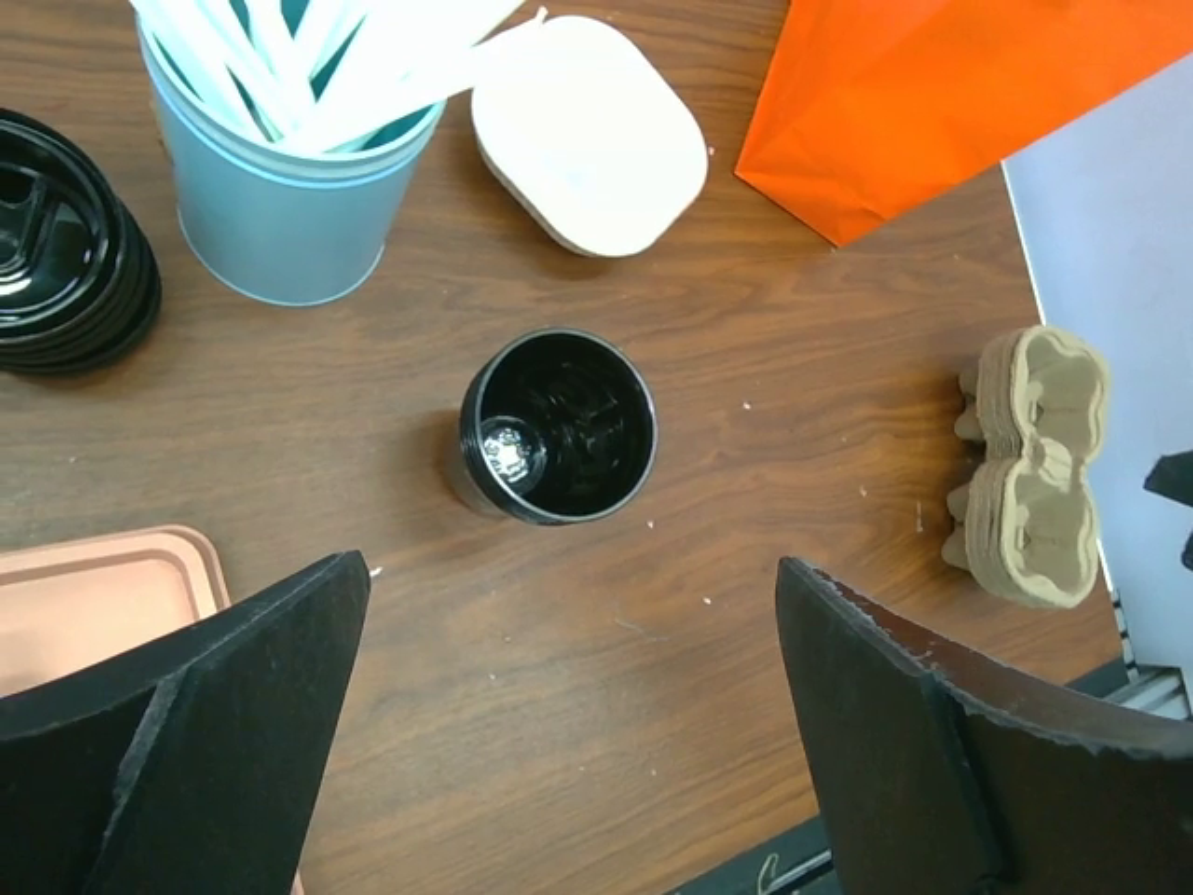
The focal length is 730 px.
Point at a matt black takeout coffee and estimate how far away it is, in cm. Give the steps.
Location: (81, 284)
Opposite edges: (80, 150), (80, 371)
Apparent size = 371 - 150 = 221 px
True size ≈ 9.4 cm
Distance = focal length * true size / apparent size = 730 * 9.4 / 221 = 31.0 cm
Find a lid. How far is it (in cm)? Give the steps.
Location: (589, 138)
Opposite edges: (520, 59), (667, 226)
Apparent size = sqrt((667 - 520)^2 + (226 - 59)^2) = 222 px
True size ≈ 13.9 cm
Distance = focal length * true size / apparent size = 730 * 13.9 / 222 = 45.7 cm
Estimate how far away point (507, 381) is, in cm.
37.8
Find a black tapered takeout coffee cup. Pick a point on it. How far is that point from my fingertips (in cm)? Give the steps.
Where the fingertips would meet: at (568, 573), depth ≈ 14.8 cm
Black tapered takeout coffee cup: at (556, 442), depth ≈ 41.2 cm
Ahead = object depth - fingertip depth = 41.2 - 14.8 = 26.4 cm
Right of the fingertips ≈ -2.1 cm
Down from the fingertips ≈ -3.0 cm
Total distance = sqrt(ahead^2 + right^2 + down^2) = sqrt(26.4^2 + (-2.1)^2 + (-3.0)^2) = 26.7 cm
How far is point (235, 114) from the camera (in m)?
0.27
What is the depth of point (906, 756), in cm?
8.7
